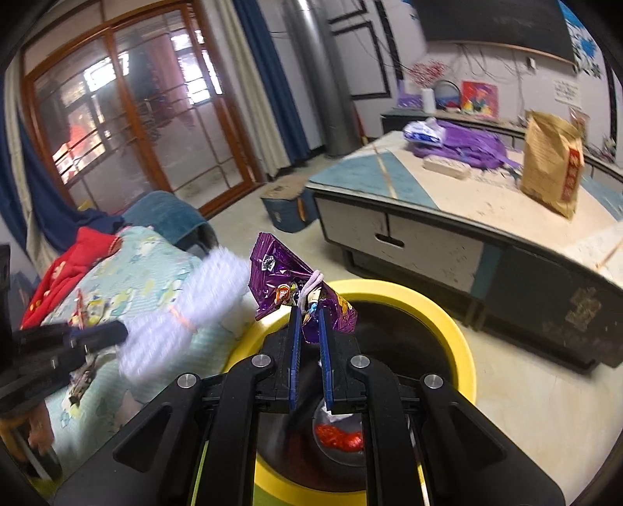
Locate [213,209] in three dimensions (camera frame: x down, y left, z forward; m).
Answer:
(-0.412, 0.855, 1.995)

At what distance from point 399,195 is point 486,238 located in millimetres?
261

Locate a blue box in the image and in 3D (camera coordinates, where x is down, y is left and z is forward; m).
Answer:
[286,208], at (-0.255, 0.124, 1.285)

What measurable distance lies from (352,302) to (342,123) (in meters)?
2.131

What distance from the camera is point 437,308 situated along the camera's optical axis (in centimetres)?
23.4

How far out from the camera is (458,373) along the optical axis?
0.176 meters

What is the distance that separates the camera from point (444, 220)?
0.503 m

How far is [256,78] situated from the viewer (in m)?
1.525

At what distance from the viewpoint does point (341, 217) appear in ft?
2.659

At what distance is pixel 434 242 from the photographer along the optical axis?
57.5 cm

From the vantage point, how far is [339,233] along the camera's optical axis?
34.58 inches

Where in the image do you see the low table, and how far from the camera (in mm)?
(448, 202), 516 mm

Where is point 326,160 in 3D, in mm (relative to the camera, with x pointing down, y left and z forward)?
(-925, -168, 2196)

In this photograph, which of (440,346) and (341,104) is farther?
(341,104)

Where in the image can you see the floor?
[506, 374]

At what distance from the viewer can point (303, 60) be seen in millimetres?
1657

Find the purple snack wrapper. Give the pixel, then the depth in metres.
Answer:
(296,288), 0.131 metres

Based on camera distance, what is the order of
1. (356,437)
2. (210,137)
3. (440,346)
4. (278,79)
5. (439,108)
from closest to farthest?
(440,346)
(356,437)
(439,108)
(278,79)
(210,137)

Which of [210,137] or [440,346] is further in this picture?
[210,137]

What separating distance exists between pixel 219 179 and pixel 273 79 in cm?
104.2

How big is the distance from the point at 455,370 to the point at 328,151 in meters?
2.339

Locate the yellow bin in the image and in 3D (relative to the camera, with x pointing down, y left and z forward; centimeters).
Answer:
[460,335], at (8.2, -15.4, 20.0)
